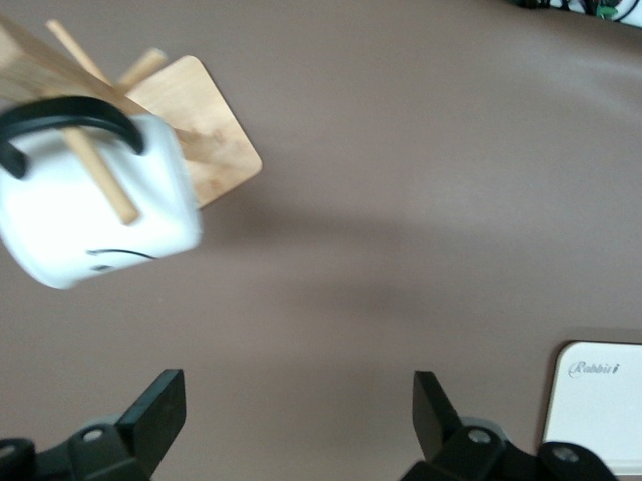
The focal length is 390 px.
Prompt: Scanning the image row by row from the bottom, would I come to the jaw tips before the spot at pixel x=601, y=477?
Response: no

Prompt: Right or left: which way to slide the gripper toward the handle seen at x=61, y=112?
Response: left

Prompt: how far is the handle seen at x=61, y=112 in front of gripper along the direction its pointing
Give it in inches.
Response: 0.6

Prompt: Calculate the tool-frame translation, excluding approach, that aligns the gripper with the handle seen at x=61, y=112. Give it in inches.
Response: 4.1 to the left; 4.7 up

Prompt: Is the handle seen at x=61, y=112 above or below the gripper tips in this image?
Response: above

